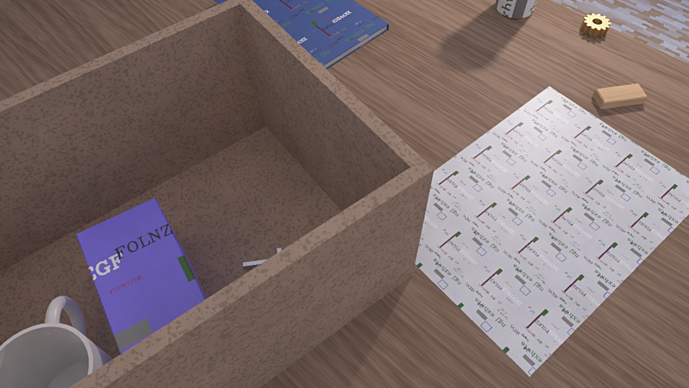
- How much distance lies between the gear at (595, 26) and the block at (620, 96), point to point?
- 12.5 centimetres
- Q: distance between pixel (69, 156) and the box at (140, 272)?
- 13.6 centimetres
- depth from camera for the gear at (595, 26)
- 69.6 centimetres
